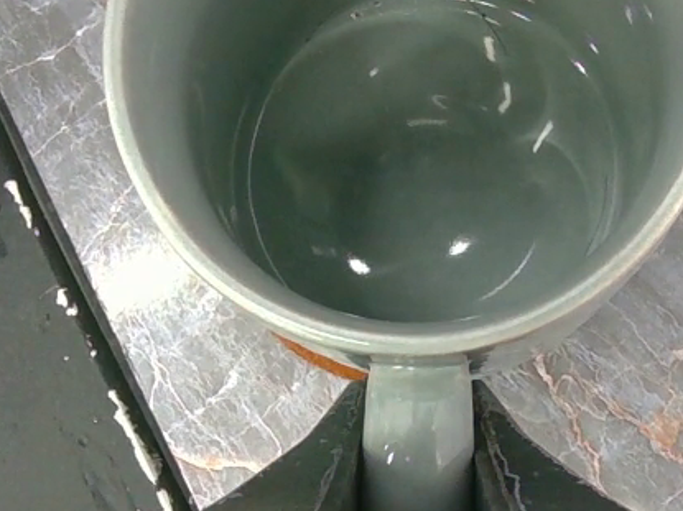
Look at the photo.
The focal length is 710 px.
How much distance lies between the grey-green cup at 423,130 and point 292,79, point to point?
Answer: 3.1 centimeters
Range to point 292,79?
Answer: 15.6 centimeters
Please tell me the depth of point 619,490 as seen from the camera.
Answer: 19.8 centimeters
Answer this for the image: point 487,293 closer to the camera than point 560,317? Return a boolean.
Answer: false
